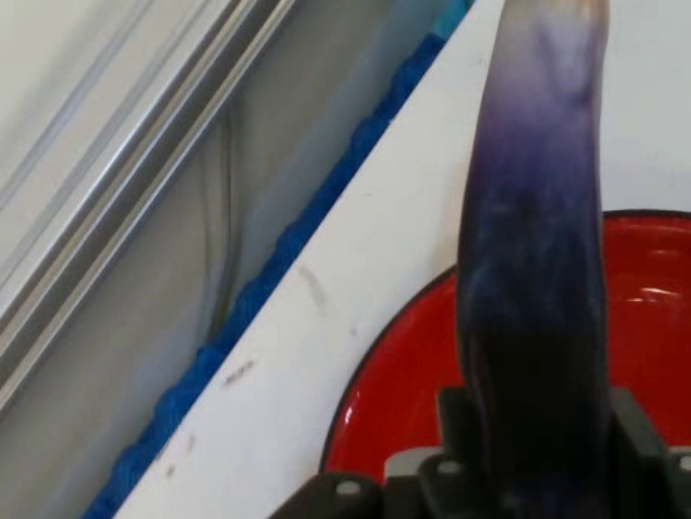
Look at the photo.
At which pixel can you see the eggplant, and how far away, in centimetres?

(535, 267), 15 cm

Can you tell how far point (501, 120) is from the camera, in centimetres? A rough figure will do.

15 cm.

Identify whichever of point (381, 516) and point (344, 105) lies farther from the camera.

Point (344, 105).

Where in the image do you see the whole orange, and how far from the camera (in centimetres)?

Not in the image.

